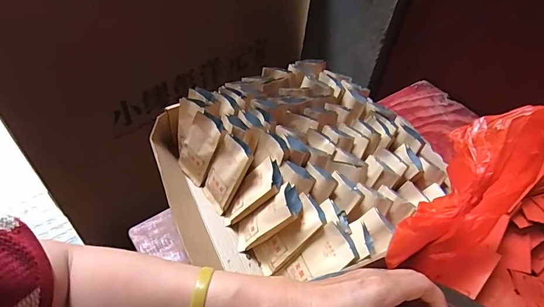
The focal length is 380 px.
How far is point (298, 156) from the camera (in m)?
0.480
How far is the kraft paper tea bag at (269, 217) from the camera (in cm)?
48.8
